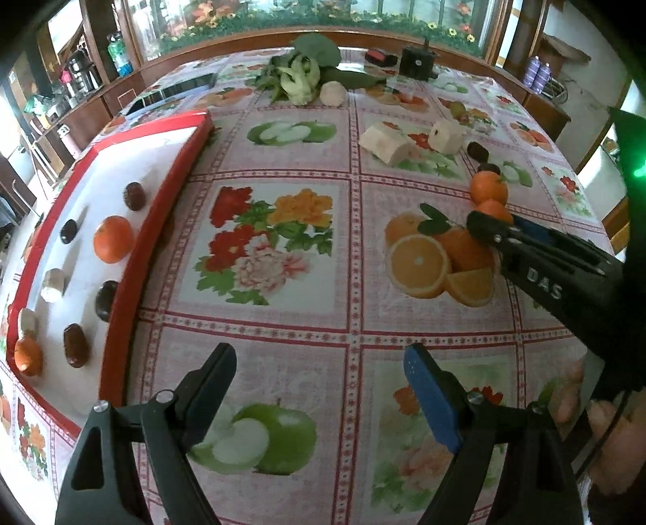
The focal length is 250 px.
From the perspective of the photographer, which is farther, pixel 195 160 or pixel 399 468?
pixel 195 160

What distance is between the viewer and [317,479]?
9.8 centimetres

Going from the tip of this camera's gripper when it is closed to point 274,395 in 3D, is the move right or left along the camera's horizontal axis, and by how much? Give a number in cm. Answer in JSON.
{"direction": "left", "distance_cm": 2.3}

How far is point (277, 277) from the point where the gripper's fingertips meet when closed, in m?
0.046

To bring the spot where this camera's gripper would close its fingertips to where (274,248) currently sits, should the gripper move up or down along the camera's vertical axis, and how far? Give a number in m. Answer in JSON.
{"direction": "up", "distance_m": 0.054}

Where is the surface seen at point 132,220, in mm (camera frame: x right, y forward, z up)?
(-159, 164, 49)

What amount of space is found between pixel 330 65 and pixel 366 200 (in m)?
0.274

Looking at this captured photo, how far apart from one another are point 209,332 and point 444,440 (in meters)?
0.128

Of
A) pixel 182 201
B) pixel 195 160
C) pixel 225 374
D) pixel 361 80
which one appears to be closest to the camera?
pixel 225 374

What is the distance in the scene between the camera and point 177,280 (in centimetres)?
14.5

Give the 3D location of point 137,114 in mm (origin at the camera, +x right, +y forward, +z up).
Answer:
(-306, 263, 275)

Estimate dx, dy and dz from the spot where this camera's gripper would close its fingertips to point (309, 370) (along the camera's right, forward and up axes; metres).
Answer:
(-0.005, -0.006, -0.014)

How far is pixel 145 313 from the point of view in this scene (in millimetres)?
134

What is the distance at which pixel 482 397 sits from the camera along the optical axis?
0.067m

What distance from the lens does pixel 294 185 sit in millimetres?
177

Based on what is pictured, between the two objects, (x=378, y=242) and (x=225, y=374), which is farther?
(x=378, y=242)

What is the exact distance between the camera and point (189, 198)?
174 millimetres

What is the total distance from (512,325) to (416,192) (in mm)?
125

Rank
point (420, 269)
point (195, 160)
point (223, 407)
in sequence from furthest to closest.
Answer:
1. point (195, 160)
2. point (420, 269)
3. point (223, 407)

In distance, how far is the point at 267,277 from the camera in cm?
14.6

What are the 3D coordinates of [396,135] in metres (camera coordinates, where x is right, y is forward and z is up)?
(0.063, 0.171, 0.116)

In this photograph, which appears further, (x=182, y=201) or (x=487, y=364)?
(x=182, y=201)

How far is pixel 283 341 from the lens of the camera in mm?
131

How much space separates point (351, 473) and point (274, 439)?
1.78 inches

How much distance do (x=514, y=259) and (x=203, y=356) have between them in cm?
16.8

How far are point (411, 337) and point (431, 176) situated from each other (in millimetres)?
141

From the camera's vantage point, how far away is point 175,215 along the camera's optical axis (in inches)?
6.62
